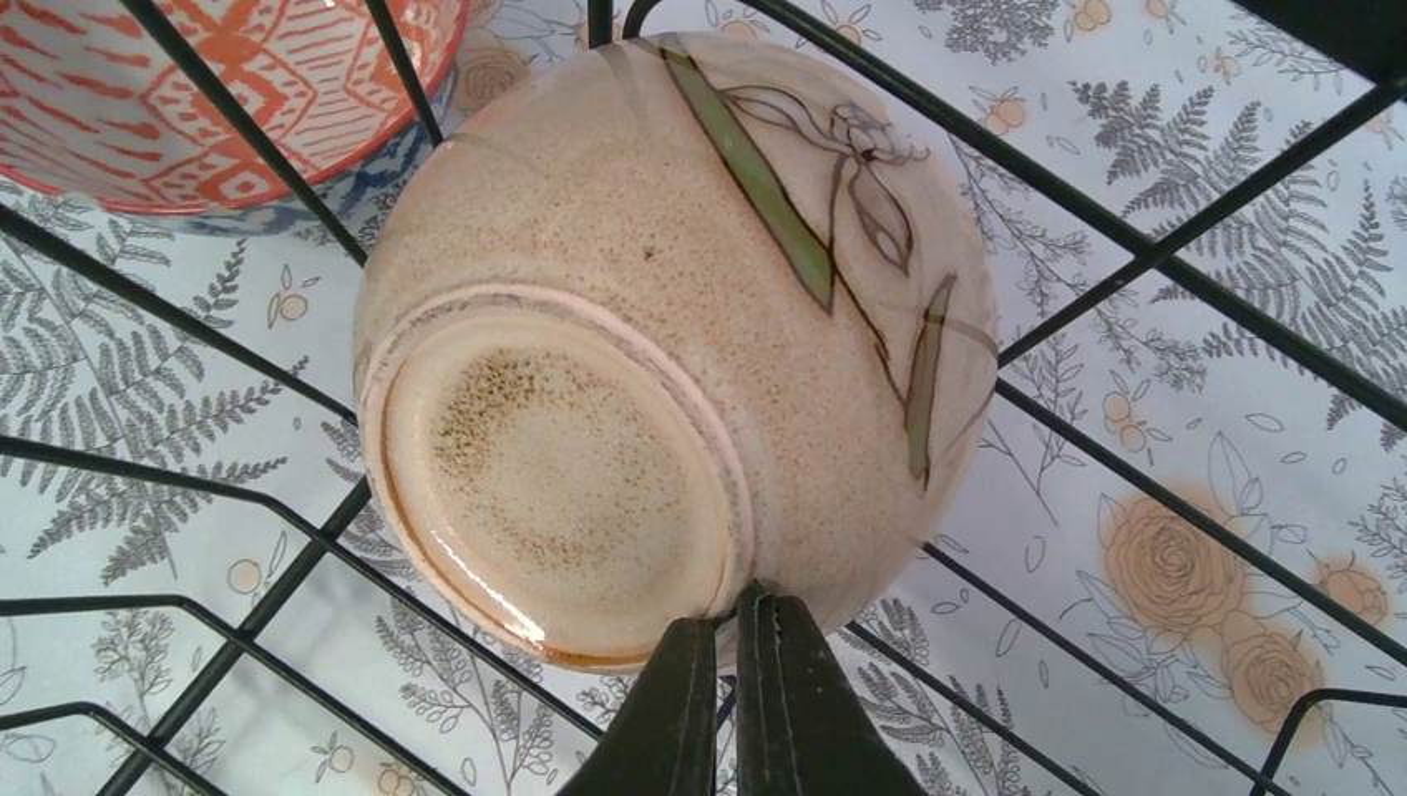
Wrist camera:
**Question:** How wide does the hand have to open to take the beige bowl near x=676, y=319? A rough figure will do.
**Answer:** The beige bowl near x=676, y=319: about 10cm.

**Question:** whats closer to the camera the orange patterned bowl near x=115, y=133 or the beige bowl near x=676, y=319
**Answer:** Pretty sure it's the beige bowl.

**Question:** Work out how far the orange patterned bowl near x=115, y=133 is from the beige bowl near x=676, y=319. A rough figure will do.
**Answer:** roughly 19cm

